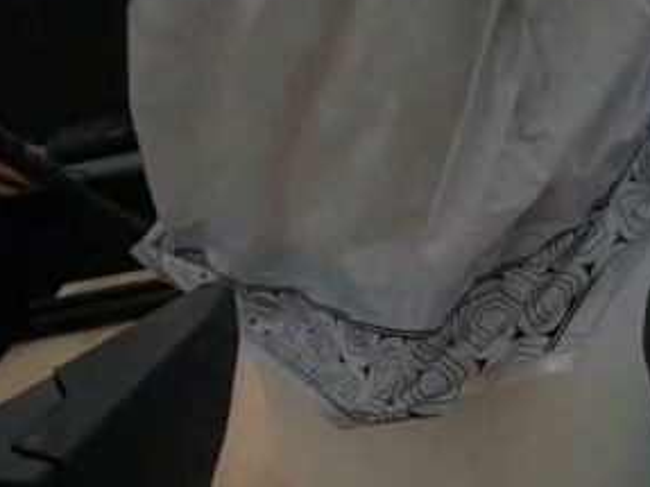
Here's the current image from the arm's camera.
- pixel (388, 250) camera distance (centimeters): 20
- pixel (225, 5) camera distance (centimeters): 21
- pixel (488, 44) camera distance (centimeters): 18
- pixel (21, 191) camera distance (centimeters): 80
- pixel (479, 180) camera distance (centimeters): 19
